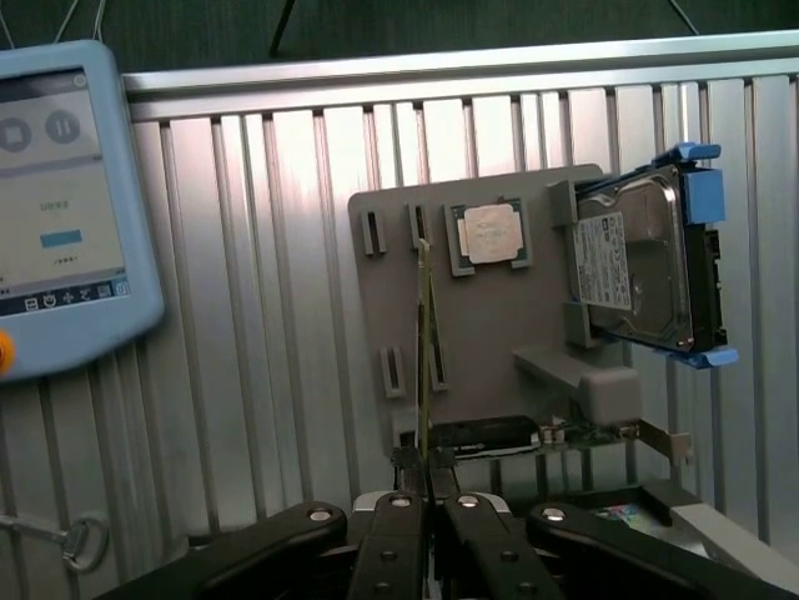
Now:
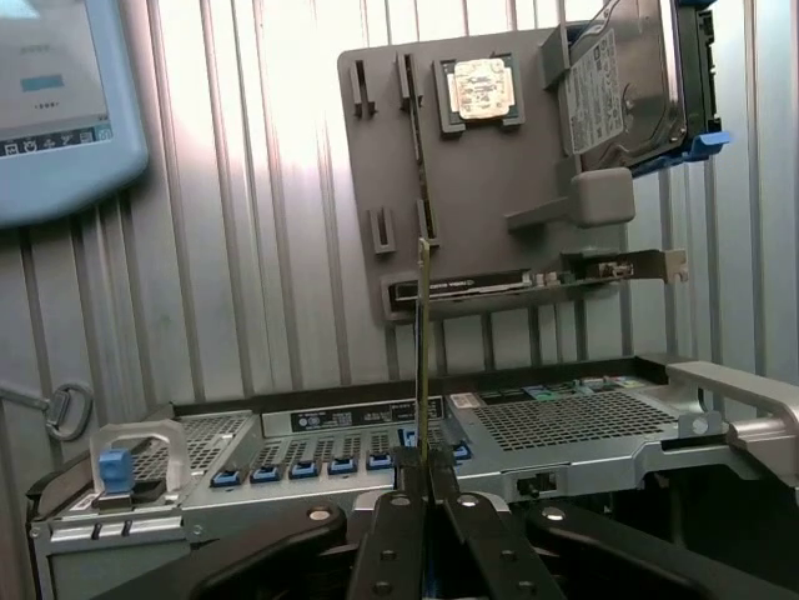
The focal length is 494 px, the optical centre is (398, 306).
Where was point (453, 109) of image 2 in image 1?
[463, 253]
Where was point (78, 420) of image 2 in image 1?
[94, 552]
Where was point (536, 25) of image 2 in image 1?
[544, 165]
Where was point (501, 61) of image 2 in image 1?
[510, 207]
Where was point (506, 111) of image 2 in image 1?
[514, 255]
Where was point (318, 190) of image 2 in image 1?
[330, 327]
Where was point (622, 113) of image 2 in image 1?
[630, 294]
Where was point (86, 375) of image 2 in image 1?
[103, 508]
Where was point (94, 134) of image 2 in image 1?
[111, 287]
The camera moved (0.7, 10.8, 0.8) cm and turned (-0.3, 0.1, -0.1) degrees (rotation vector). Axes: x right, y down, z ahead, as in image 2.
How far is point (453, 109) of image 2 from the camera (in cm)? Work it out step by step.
In image 1: (463, 253)
Lens distortion: small
Corrected for the turn = (463, 253) rotated by (0.3, -0.1, 0.1) degrees = (462, 251)
Parallax in y = 251 − 109 = 142 px
Pixels from centre = 251 − 306 = -55 px
Depth = (focal length × move down − pixels from centre × move ahead) ÷ parallax = (494 × 10.8 − (-55) × 0.8) ÷ 142 = (5335.2 − (-44)) ÷ 142 = 5379.2 ÷ 142 = 37.9 cm
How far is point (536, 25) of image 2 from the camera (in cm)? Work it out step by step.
In image 1: (544, 165)
Lens distortion: small
Corrected for the turn = (544, 165) rotated by (0.3, -0.1, 0.1) degrees = (544, 163)
Parallax in y = 163 − 25 = 138 px
Pixels from centre = 163 − 306 = -143 px
Depth = (focal length × move down − pixels from centre × move ahead) ÷ parallax = (494 × 10.8 − (-143) × 0.8) ÷ 138 = (5335.2 − (-114.4)) ÷ 138 = 5449.6 ÷ 138 = 39.5 cm
